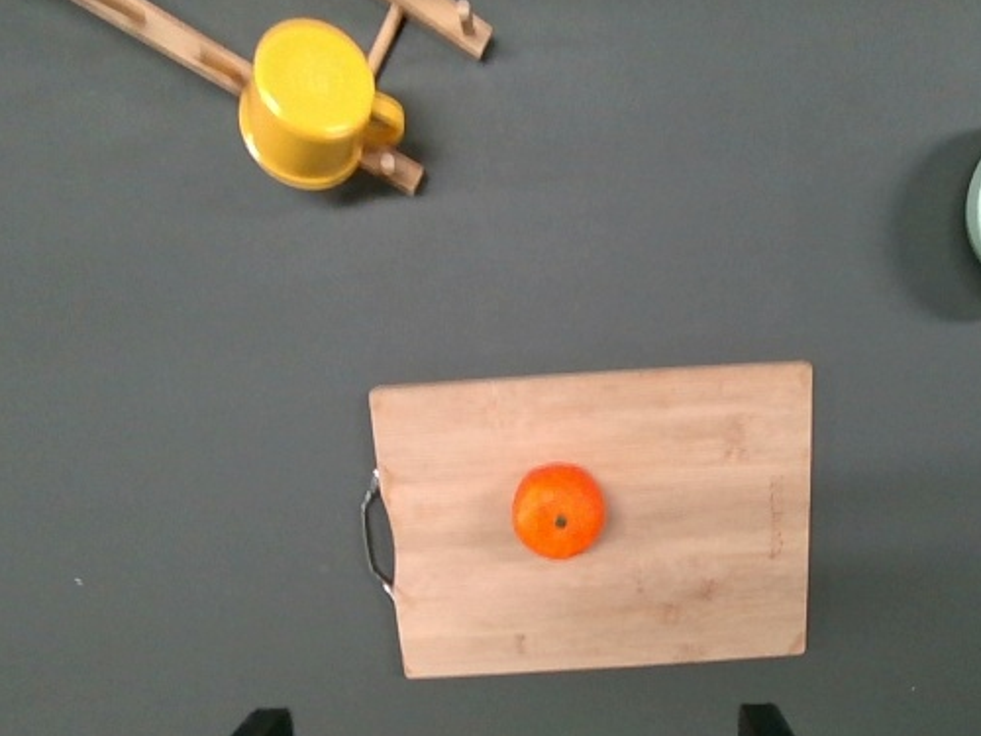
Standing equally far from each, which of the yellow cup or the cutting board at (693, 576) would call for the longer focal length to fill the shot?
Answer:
the yellow cup
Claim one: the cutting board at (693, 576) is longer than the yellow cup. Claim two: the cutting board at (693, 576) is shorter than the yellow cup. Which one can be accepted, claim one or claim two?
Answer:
claim one
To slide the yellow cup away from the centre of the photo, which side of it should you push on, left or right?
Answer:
right
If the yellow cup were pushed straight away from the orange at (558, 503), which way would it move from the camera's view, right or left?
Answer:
left
